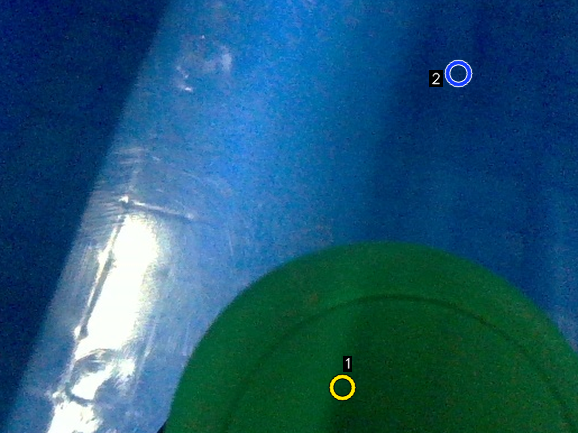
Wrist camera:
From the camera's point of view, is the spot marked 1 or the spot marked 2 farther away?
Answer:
spot marked 2
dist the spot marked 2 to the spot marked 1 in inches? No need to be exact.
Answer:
9
